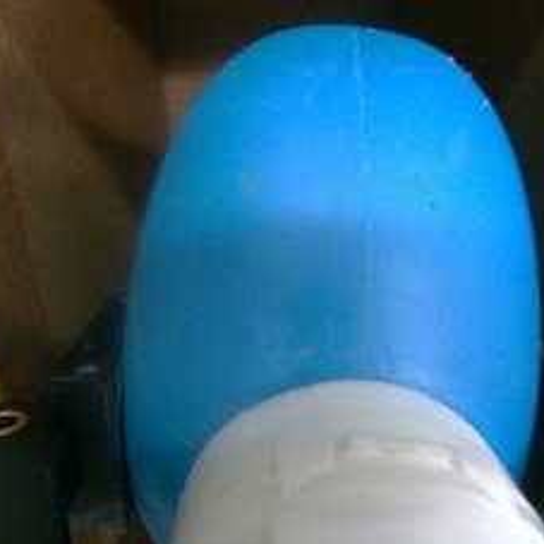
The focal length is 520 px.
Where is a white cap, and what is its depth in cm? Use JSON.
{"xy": [348, 482], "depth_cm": 5.0}
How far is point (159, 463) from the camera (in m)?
0.071
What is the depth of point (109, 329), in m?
0.085
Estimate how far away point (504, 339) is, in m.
0.066
